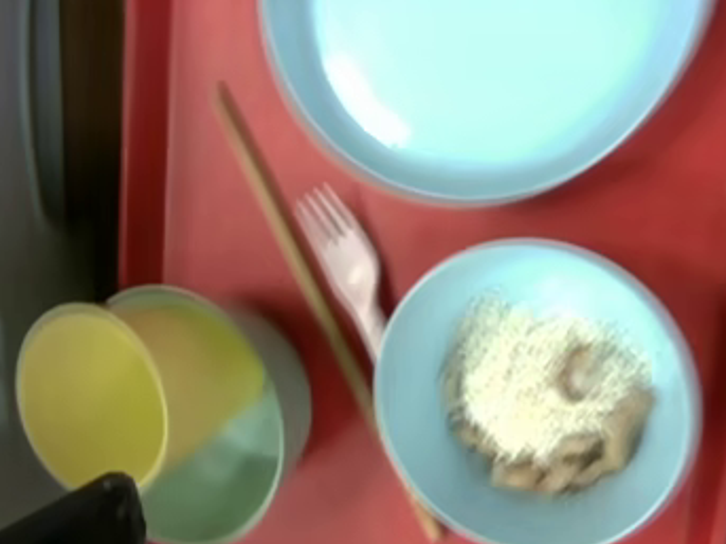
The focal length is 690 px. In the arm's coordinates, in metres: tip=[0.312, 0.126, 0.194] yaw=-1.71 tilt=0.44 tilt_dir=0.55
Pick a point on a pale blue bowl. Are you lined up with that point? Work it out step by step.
Pale blue bowl: at (547, 276)
Going straight down, the gripper lands at: (594, 305)
Error right in the picture ≈ -0.019 m
Error up in the picture ≈ 0.011 m
Picture right, in the arm's axes = (cos(yaw), sin(yaw)) = (cos(-1.71), sin(-1.71)) = (-0.139, -0.990)
Picture up, in the arm's axes = (-sin(yaw), cos(yaw)) = (0.990, -0.139)
Move = error right × picture right + error up × picture up = -0.019 × (-0.139, -0.990) + 0.011 × (0.990, -0.139) = (0.014, 0.017) m
New position = tip + move = (0.312, 0.126) + (0.014, 0.017) = (0.326, 0.143) m
Length of the move = √(0.014² + 0.017²) = 0.022 m
Lined up (within 0.02 m)? 0.022 ≥ 0.02, so no
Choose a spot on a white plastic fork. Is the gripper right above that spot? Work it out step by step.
White plastic fork: at (331, 227)
Going straight down, the gripper lands at: (594, 305)
Error right in the picture ≈ -0.121 m
Error up in the picture ≈ 0.026 m
Picture right, in the arm's axes = (cos(yaw), sin(yaw)) = (cos(-1.71), sin(-1.71)) = (-0.139, -0.990)
Picture up, in the arm's axes = (-sin(yaw), cos(yaw)) = (0.990, -0.139)
Move = error right × picture right + error up × picture up = -0.121 × (-0.139, -0.990) + 0.026 × (0.990, -0.139) = (0.043, 0.116) m
New position = tip + move = (0.312, 0.126) + (0.043, 0.116) = (0.355, 0.242) m
Length of the move = √(0.043² + 0.116²) = 0.124 m
Lined up (within 0.02 m)? 0.124 ≥ 0.02, so no
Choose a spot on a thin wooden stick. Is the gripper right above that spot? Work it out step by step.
Thin wooden stick: at (242, 140)
Going straight down, the gripper lands at: (594, 305)
Error right in the picture ≈ -0.171 m
Error up in the picture ≈ 0.066 m
Picture right, in the arm's axes = (cos(yaw), sin(yaw)) = (cos(-1.71), sin(-1.71)) = (-0.139, -0.990)
Picture up, in the arm's axes = (-sin(yaw), cos(yaw)) = (0.990, -0.139)
Move = error right × picture right + error up × picture up = -0.171 × (-0.139, -0.990) + 0.066 × (0.990, -0.139) = (0.089, 0.160) m
New position = tip + move = (0.312, 0.126) + (0.089, 0.160) = (0.401, 0.286) m
Length of the move = √(0.089² + 0.160²) = 0.183 m
Lined up (within 0.02 m)? 0.183 ≥ 0.02, so no
